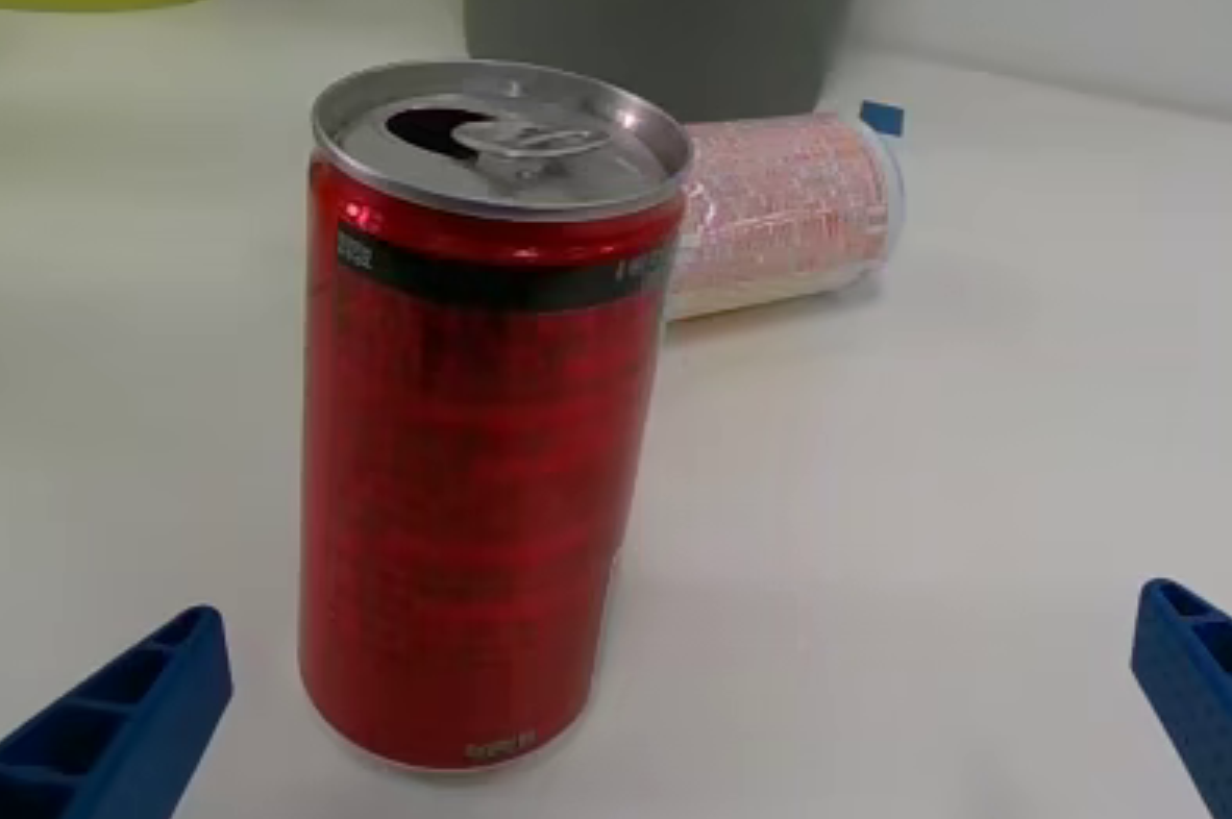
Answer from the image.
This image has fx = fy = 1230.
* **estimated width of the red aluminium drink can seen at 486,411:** 0.05 m.
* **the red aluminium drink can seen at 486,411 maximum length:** 0.11 m.
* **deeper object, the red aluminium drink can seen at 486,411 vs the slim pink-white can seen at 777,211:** The slim pink-white can.
